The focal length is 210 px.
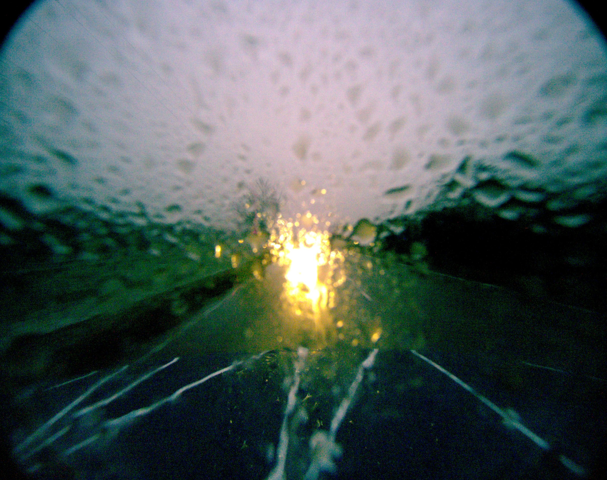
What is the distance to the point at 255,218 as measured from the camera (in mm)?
30982

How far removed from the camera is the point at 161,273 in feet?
117

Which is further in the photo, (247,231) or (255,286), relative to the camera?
(247,231)

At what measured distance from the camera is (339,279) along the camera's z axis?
8.88 meters

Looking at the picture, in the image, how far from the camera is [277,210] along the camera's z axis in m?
33.9

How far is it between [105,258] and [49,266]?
1717cm

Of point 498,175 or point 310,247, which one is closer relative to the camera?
point 498,175

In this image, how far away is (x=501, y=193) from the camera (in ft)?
39.3

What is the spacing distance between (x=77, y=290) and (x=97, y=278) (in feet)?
29.7

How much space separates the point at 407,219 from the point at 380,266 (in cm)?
1653

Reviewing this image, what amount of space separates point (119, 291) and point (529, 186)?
3457 cm

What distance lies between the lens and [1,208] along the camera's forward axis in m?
15.7

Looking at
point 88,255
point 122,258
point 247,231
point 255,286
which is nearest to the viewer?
point 255,286

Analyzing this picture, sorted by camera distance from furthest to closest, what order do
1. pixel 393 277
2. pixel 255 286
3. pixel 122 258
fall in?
pixel 122 258 > pixel 393 277 > pixel 255 286

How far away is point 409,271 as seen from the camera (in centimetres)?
1043

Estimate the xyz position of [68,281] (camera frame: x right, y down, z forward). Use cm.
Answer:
(-3299, 542, 2970)

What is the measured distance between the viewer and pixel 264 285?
8098 millimetres

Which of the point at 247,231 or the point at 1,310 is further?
the point at 247,231

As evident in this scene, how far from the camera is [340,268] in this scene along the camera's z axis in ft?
39.5

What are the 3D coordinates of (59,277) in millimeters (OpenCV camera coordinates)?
(-38324, 5447, 33369)

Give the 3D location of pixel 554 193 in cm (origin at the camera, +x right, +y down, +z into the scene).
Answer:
(1242, -242, 1058)

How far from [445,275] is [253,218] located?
23.5m

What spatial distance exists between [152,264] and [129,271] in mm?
9094
